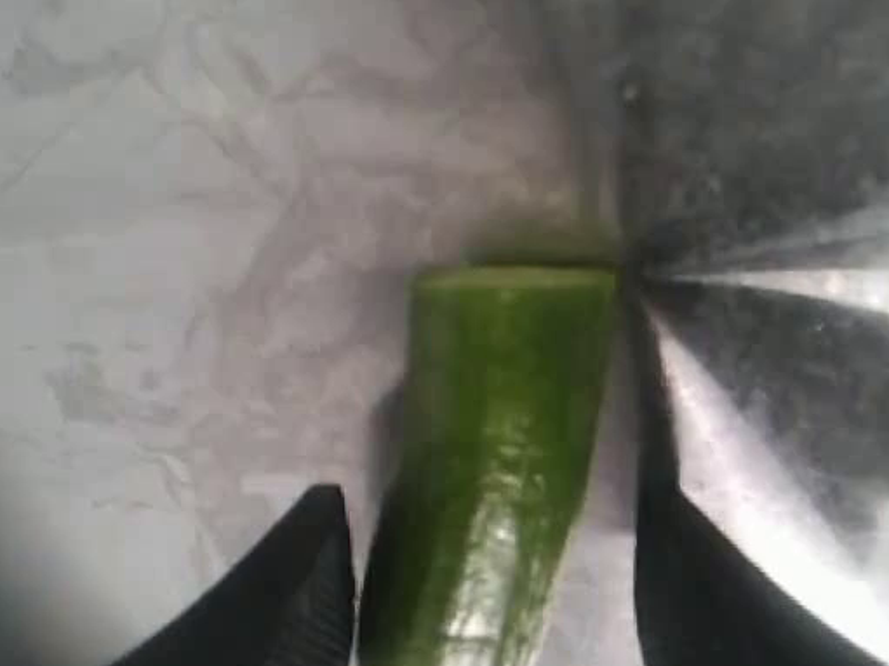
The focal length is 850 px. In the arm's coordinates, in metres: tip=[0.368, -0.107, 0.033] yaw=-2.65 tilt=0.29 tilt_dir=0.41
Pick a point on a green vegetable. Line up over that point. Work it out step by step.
Green vegetable: at (487, 465)
Where the gripper would land: (496, 547)
Offset right in the image ≈ 0.003 m
Offset up in the image ≈ 0.021 m
Image right, in the arm's axes = (cos(yaw), sin(yaw)) = (cos(-2.65), sin(-2.65)) = (-0.882, -0.472)
Image up, in the arm's axes = (-sin(yaw), cos(yaw)) = (0.472, -0.882)
Move = offset right · image right + offset up · image up = 0.003 · (-0.882, -0.472) + 0.021 · (0.472, -0.882) = (0.007, -0.020) m
New position = tip + move = (0.368, -0.107) + (0.007, -0.020) = (0.375, -0.127) m
Distance to move = √(0.007² + (-0.020)²) = 0.021 m
Lined up to begin with (within 0.02 m)? 0.021 ≥ 0.02, so no
